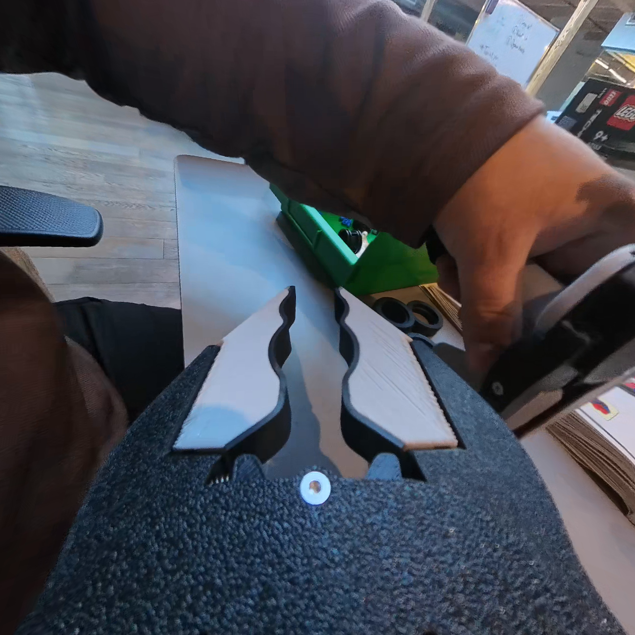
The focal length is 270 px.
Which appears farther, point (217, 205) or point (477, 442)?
point (217, 205)

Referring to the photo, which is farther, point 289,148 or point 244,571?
point 289,148

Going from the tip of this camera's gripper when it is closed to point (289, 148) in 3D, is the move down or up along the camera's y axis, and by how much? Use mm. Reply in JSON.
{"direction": "up", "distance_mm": 81}

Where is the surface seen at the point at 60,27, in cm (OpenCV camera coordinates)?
(-13.2, -14.9, 13.7)

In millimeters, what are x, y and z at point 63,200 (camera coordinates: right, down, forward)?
(-288, -133, 303)

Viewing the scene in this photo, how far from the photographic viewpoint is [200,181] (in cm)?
37.9

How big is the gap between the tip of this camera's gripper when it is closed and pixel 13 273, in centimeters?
22.2

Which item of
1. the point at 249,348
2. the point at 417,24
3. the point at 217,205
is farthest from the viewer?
the point at 217,205

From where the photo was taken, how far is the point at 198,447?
0.06 metres

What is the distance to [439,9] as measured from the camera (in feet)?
14.53

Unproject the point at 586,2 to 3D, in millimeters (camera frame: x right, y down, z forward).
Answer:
(4415, -5163, 4366)

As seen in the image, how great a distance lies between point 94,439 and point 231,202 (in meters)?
0.30

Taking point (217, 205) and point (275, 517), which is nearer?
point (275, 517)

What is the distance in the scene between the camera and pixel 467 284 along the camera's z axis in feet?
0.41

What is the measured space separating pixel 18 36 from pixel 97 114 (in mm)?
2990

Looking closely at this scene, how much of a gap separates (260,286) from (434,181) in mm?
182

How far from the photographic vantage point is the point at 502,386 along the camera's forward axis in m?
0.11

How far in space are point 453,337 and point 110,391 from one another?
0.35 m

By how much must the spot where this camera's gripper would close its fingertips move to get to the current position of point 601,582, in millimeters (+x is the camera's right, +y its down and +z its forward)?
(179, 180, 14)

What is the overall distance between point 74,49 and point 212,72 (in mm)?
81

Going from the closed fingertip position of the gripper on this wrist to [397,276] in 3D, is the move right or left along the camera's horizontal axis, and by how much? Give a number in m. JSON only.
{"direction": "right", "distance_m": 0.090}

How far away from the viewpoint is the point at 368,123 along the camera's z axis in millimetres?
127

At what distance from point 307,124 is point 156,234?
1.50 meters

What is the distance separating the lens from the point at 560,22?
4.73 metres

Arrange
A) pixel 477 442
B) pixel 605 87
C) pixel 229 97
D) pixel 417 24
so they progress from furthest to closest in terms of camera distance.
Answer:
1. pixel 605 87
2. pixel 229 97
3. pixel 417 24
4. pixel 477 442

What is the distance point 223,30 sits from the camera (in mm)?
124

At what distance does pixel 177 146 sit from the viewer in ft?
7.02
